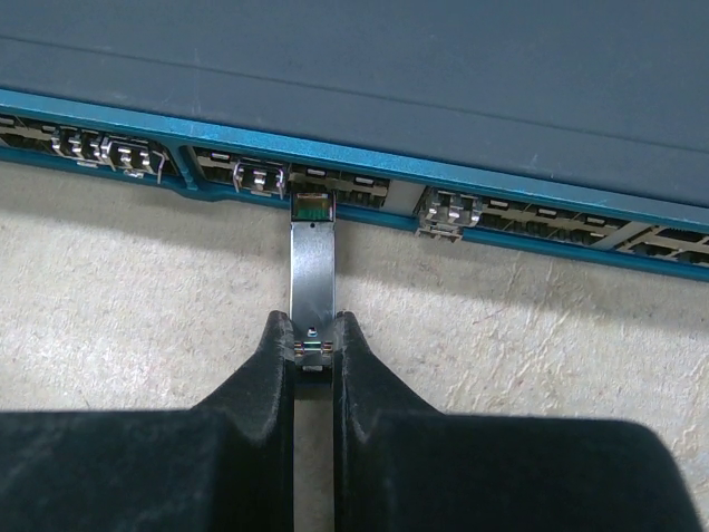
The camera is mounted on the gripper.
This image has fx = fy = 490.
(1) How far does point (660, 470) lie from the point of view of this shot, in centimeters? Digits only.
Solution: 3.5
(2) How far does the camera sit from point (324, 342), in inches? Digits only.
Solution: 5.4
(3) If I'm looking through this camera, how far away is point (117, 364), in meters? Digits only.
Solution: 0.145
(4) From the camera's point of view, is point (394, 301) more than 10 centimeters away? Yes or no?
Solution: yes
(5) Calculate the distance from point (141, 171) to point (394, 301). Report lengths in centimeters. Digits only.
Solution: 8.8
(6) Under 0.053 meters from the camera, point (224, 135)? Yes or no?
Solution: no
